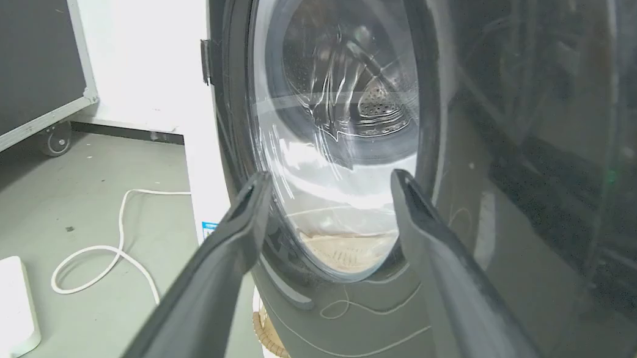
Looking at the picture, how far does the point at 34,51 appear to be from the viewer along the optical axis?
0.851 m

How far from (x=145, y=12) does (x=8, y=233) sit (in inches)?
28.21

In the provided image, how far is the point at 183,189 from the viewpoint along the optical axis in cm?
94.5

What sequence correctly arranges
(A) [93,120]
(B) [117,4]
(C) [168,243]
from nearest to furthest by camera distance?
(C) [168,243]
(B) [117,4]
(A) [93,120]

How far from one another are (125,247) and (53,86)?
61.3 cm

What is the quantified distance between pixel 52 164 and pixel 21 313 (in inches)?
25.27

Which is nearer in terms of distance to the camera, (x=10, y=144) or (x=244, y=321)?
(x=244, y=321)

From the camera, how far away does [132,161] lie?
3.480 ft

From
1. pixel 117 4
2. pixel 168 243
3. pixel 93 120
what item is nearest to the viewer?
pixel 168 243

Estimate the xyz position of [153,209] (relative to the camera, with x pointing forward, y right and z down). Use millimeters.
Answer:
(861, -459, 86)

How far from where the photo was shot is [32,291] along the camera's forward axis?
63.0cm

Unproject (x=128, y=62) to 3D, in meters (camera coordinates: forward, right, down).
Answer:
(1.030, -0.651, -0.399)

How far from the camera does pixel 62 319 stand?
0.586 meters

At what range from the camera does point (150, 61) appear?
1019 mm

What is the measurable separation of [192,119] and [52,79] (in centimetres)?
78.4

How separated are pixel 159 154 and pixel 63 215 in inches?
13.99

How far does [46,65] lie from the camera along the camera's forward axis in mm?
898

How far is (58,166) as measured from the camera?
100.8cm

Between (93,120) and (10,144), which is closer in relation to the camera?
(10,144)

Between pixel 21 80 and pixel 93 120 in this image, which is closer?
pixel 21 80

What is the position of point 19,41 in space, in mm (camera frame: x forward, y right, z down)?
(799, -815, -373)

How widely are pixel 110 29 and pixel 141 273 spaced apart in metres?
0.809

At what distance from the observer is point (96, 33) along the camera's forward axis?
984mm
